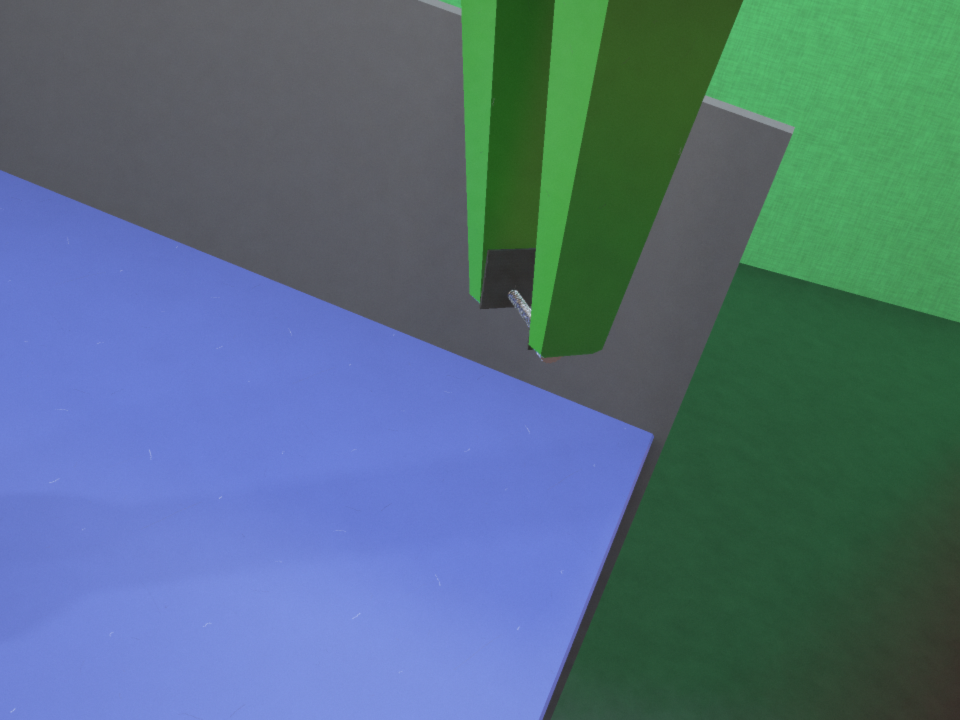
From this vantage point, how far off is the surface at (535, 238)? 11.7in
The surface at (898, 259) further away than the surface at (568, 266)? yes
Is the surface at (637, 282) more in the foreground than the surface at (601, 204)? no
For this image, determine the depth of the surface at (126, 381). 33.8in
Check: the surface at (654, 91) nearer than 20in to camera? yes
